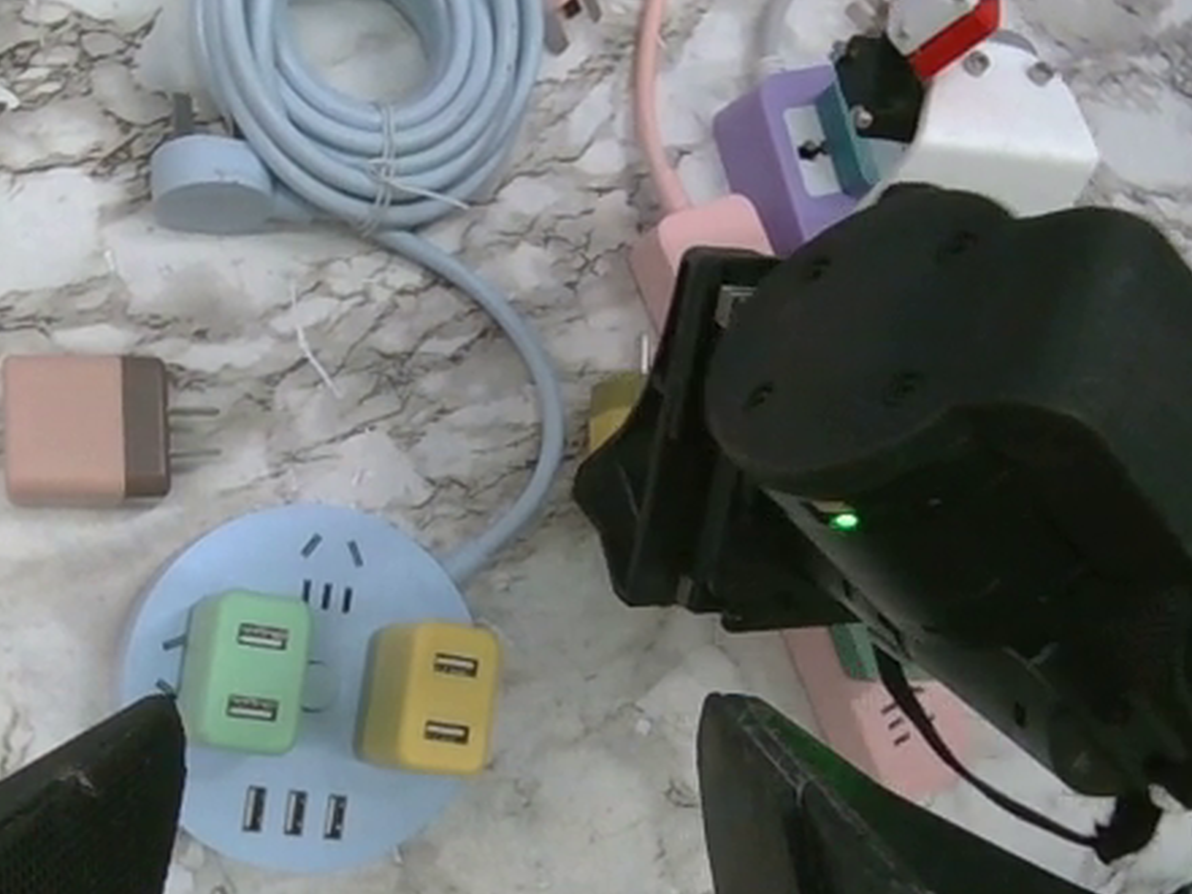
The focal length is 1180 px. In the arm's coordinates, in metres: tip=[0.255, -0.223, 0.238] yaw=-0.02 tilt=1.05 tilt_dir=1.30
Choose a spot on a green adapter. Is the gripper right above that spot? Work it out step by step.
Green adapter: pixel (245, 627)
Going straight down, the gripper lands at: (171, 719)
Offset right in the picture ≈ 0.006 m
Offset up in the picture ≈ 0.023 m
Picture right, in the arm's axes = (cos(yaw), sin(yaw)) = (cos(-0.02), sin(-0.02)) = (1.000, -0.020)
Picture up, in the arm's axes = (-sin(yaw), cos(yaw)) = (0.020, 1.000)
Move = offset right × picture right + offset up × picture up = 0.006 × (1.000, -0.020) + 0.023 × (0.020, 1.000) = (0.006, 0.023) m
New position = tip + move = (0.255, -0.223) + (0.006, 0.023) = (0.261, -0.200) m
Distance to move = √(0.006² + 0.023²) = 0.024 m
Lined up (within 0.02 m)? 0.024 ≥ 0.02, so no
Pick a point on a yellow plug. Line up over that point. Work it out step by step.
Yellow plug: pixel (434, 659)
Going straight down, the gripper lands at: (171, 719)
Offset right in the picture ≈ 0.057 m
Offset up in the picture ≈ 0.016 m
Picture right, in the arm's axes = (cos(yaw), sin(yaw)) = (cos(-0.02), sin(-0.02)) = (1.000, -0.020)
Picture up, in the arm's axes = (-sin(yaw), cos(yaw)) = (0.020, 1.000)
Move = offset right × picture right + offset up × picture up = 0.057 × (1.000, -0.020) + 0.016 × (0.020, 1.000) = (0.057, 0.015) m
New position = tip + move = (0.255, -0.223) + (0.057, 0.015) = (0.312, -0.208) m
Distance to move = √(0.057² + 0.015²) = 0.059 m
Lined up to begin with (within 0.02 m)? 0.059 ≥ 0.02, so no
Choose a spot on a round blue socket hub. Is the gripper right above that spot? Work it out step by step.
Round blue socket hub: pixel (307, 814)
Going straight down, the gripper lands at: (171, 719)
Offset right in the picture ≈ 0.035 m
Offset up in the picture ≈ -0.027 m
Picture right, in the arm's axes = (cos(yaw), sin(yaw)) = (cos(-0.02), sin(-0.02)) = (1.000, -0.020)
Picture up, in the arm's axes = (-sin(yaw), cos(yaw)) = (0.020, 1.000)
Move = offset right × picture right + offset up × picture up = 0.035 × (1.000, -0.020) + (-0.027) × (0.020, 1.000) = (0.034, -0.028) m
New position = tip + move = (0.255, -0.223) + (0.034, -0.028) = (0.289, -0.251) m
Distance to move = √(0.034² + (-0.028)²) = 0.044 m
Lined up (within 0.02 m)? 0.044 ≥ 0.02, so no
